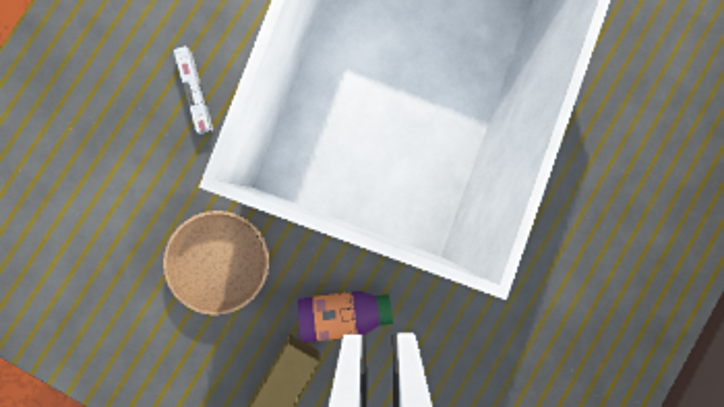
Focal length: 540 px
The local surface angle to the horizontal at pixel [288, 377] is 0°.
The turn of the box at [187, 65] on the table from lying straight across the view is 74°.
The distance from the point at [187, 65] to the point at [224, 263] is 8.0 inches.
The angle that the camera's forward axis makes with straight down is 4°.
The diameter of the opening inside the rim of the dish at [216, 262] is 3.7 inches.
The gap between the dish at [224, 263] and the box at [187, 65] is 3.1 inches.
